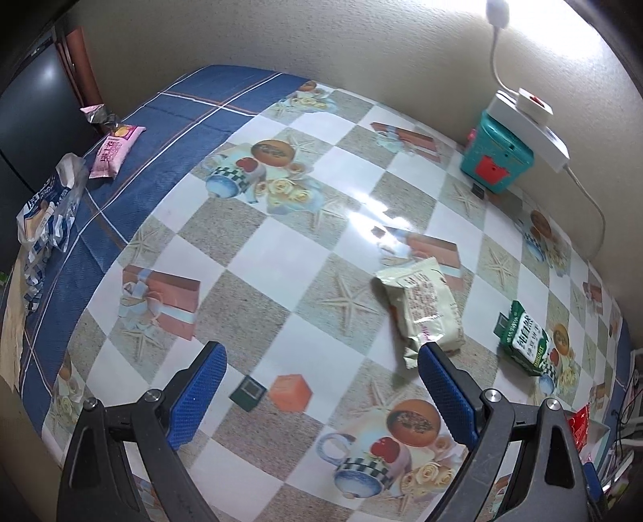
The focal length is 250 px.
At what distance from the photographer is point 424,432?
0.526ft

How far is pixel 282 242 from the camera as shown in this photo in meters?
0.208

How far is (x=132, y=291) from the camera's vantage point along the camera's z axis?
7.01 inches

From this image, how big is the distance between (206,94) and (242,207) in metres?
0.273

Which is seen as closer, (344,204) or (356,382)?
(356,382)

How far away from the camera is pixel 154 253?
19.4 centimetres

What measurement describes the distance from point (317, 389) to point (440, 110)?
381mm

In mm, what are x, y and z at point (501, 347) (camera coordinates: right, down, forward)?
(181, 71, 190)

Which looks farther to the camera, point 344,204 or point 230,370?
point 344,204

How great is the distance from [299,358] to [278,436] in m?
0.064

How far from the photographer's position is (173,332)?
17.2cm

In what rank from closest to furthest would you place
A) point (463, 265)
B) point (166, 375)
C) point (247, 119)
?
point (166, 375) → point (463, 265) → point (247, 119)

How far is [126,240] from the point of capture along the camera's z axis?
7.66 inches

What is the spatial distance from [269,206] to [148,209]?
0.445ft

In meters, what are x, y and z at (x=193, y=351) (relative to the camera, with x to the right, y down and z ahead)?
(-0.100, 0.060, 0.168)

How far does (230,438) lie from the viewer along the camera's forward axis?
0.148 metres

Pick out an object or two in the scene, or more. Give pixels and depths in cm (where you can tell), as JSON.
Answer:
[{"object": "white power strip", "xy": [531, 125]}, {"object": "green snack box", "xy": [525, 339], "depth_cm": 16.9}, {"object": "pink packet", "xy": [113, 149]}, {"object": "blue-white bag", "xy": [48, 213]}, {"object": "teal box", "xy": [496, 161], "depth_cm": 21.7}, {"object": "cream snack packet", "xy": [422, 309], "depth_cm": 17.9}]

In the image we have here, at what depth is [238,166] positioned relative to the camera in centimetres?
23.5
